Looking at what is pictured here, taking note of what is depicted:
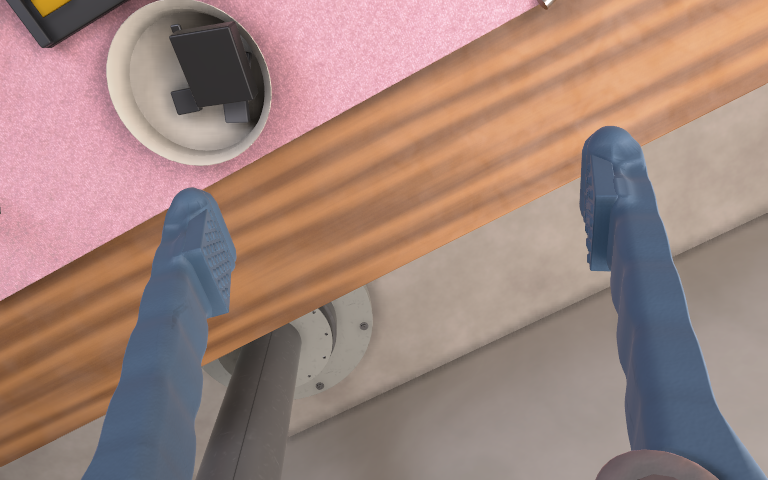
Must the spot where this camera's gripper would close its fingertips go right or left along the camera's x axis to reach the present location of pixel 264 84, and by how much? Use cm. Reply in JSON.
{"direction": "left", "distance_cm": 12.3}

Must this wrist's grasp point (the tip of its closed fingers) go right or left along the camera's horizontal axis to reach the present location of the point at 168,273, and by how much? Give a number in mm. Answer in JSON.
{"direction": "left", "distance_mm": 65}

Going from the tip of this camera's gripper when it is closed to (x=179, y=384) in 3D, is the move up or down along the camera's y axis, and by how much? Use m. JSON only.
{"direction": "down", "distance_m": 0.048}

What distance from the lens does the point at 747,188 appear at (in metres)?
1.396

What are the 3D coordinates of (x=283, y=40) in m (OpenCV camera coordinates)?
(-0.102, -0.203, 0.503)

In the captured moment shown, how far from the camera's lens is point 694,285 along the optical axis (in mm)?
1325

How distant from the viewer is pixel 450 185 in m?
0.582

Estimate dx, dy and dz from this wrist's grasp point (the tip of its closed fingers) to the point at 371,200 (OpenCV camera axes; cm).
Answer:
(-1.9, -3.2, 40.7)

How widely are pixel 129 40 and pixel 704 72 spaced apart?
609 millimetres

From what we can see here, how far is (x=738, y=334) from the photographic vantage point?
1.135m

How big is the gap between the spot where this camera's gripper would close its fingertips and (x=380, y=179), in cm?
40.2

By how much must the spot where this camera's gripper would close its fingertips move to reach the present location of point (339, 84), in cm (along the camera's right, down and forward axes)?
(-5.2, -14.9, 34.6)

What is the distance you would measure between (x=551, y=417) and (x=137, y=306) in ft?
3.203

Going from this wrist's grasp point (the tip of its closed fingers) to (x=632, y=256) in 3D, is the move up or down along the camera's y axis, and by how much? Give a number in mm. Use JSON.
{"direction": "down", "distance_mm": 19}

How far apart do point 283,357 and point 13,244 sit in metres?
0.683

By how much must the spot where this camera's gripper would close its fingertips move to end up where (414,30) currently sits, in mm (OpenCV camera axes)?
(27, -200, 331)

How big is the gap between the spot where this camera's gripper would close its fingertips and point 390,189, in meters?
0.406

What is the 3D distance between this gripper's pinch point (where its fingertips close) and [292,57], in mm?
388

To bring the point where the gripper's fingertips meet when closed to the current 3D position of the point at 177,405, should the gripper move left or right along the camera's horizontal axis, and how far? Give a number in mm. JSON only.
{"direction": "left", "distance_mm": 49}

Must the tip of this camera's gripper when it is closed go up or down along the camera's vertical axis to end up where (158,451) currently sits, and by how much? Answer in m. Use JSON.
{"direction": "down", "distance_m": 0.054}
